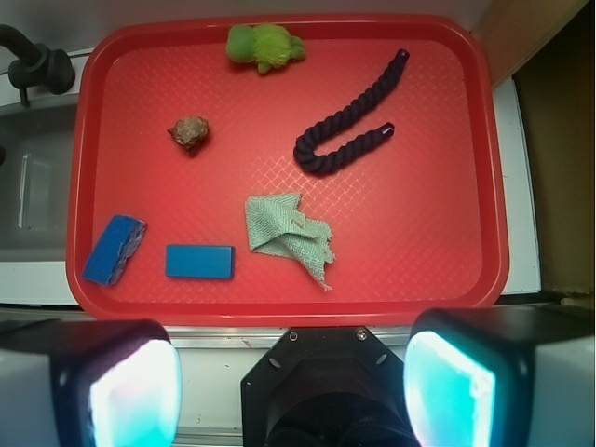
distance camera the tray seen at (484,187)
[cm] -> About 30.8cm.
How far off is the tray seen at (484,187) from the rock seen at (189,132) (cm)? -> Straight line: 30.6cm.
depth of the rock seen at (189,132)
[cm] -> 30.2cm, roughly.
